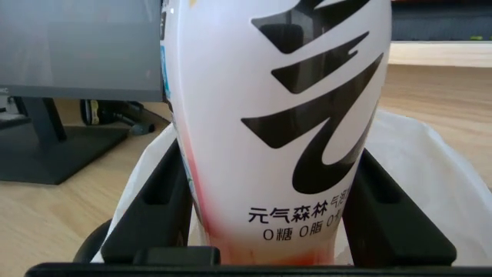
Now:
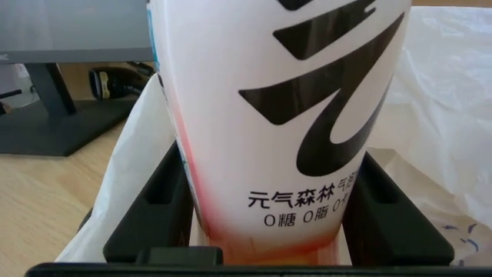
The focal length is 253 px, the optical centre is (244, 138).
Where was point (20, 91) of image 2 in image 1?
[4, 109]
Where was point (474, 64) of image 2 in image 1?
[380, 145]
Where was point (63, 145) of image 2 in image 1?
[54, 172]
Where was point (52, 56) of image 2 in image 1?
[51, 92]
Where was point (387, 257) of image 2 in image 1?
on the gripper
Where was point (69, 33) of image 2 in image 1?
[69, 72]
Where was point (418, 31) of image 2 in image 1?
hidden
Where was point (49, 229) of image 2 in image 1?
[44, 257]
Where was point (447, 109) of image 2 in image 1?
hidden
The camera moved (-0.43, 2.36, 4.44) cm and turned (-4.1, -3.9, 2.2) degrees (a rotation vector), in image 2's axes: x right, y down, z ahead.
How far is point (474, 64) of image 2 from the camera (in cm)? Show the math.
Match in image 1: (380, 145)
Lens distortion: small
Without the rotation = (380, 145) rotated by (4.1, 3.9, -2.2) degrees = (403, 121)
Shift in x = 403 - 474 = -71 px
Pixels from centre = 403 - 244 = 159 px
Depth = (focal length * move right - pixels from centre * move ahead) / shift = (253 * (-0.43) - 159 * 4.44) / (-71) = (-108.79 - 705.96) / (-71) = -814.75 / (-71) = 11.5 cm
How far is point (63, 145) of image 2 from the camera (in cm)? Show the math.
Match in image 1: (54, 172)
Lens distortion: small
Without the rotation = (54, 172) rotated by (4.1, 3.9, -2.2) degrees = (82, 159)
Shift in x = 82 - 63 = 19 px
Pixels from centre = 82 - 244 = -162 px
Depth = (focal length * move right - pixels from centre * move ahead) / shift = (253 * (-0.43) - (-162) * 4.44) / 19 = (-108.79 - (-719.28)) / 19 = 610.49 / 19 = 32.1 cm
